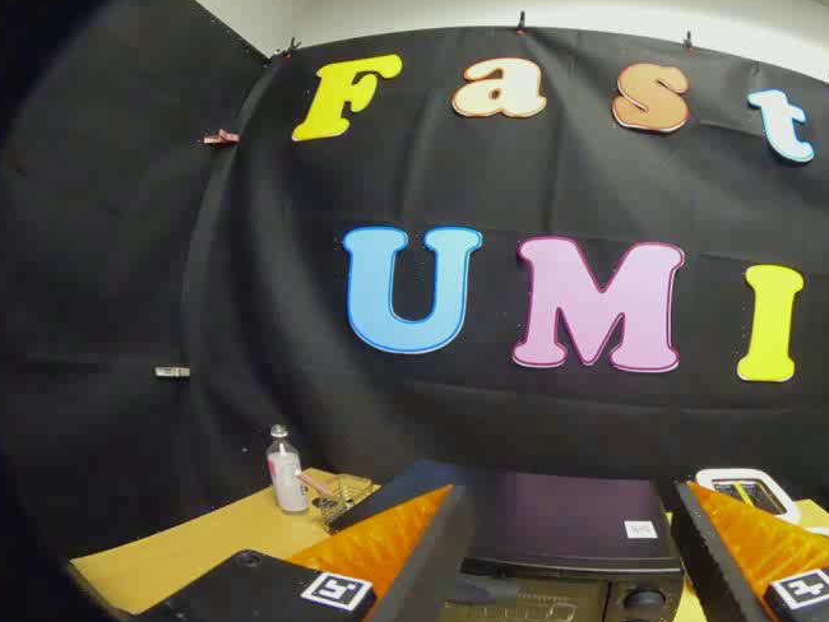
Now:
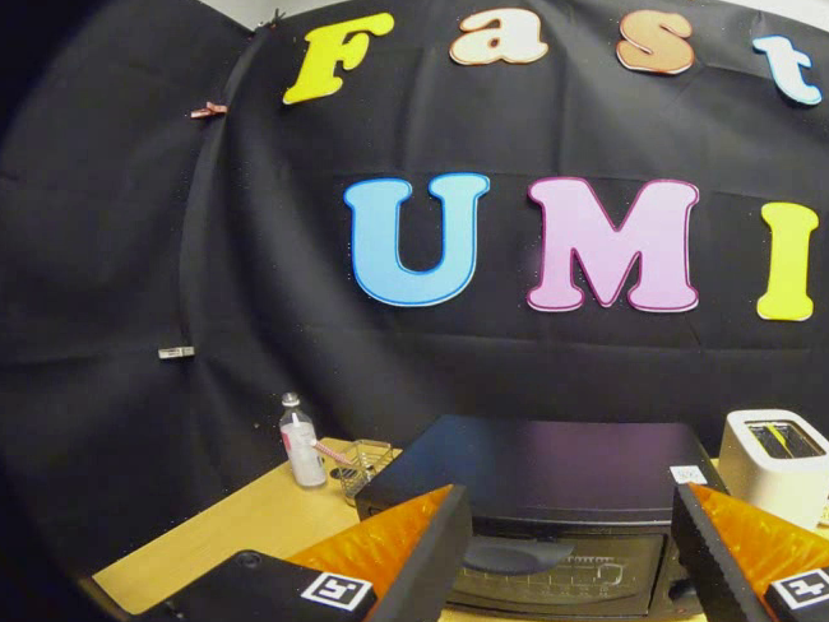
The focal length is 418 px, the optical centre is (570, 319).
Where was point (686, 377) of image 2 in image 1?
[661, 435]
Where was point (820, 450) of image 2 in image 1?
[782, 508]
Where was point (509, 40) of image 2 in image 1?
[510, 92]
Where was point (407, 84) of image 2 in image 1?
[410, 132]
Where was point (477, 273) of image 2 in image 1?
[465, 326]
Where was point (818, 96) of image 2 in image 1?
[810, 152]
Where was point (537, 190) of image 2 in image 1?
[527, 248]
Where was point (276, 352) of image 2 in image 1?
[268, 384]
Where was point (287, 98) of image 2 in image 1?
[296, 135]
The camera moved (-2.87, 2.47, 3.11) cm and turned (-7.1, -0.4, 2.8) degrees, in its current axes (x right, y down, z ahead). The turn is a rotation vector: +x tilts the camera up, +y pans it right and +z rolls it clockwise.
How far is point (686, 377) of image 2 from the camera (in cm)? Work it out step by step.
In image 1: (661, 435)
Lens distortion: too large to triangulate
Depth ≈ 87.4 cm
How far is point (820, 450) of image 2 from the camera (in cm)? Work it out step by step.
In image 1: (782, 508)
Lens distortion: too large to triangulate
Depth ≈ 43.6 cm
